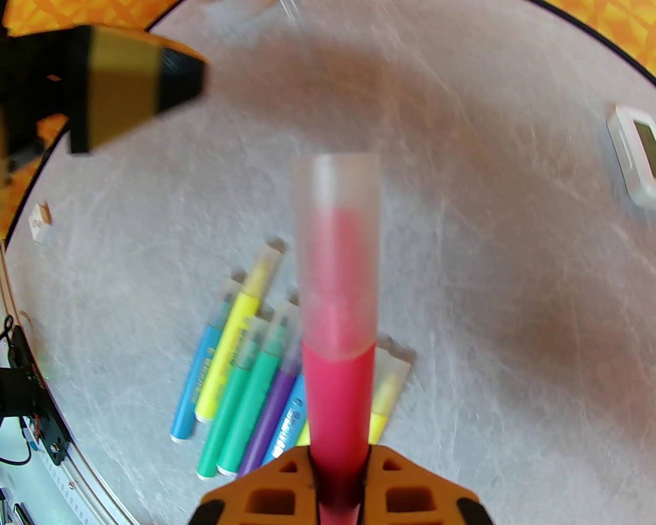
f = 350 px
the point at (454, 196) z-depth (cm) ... 21.6
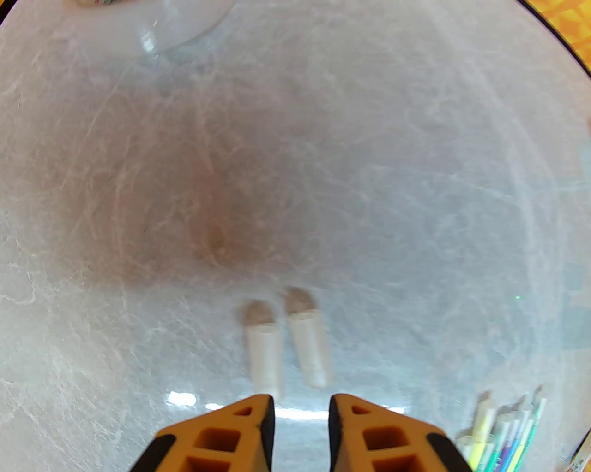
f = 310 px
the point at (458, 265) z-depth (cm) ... 16.1
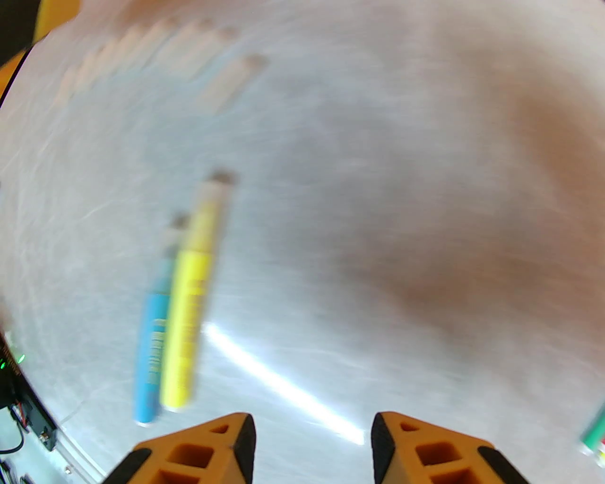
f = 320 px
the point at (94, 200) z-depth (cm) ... 17.6
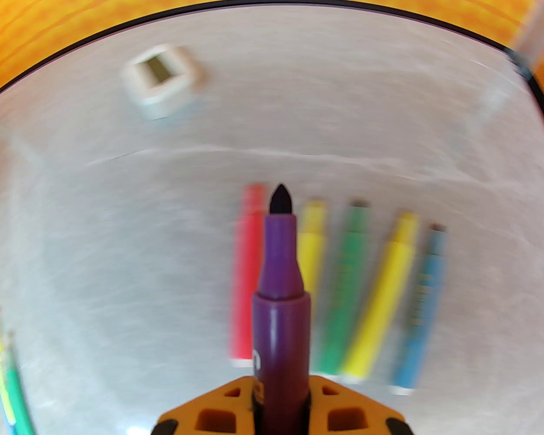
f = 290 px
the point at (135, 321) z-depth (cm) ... 18.7
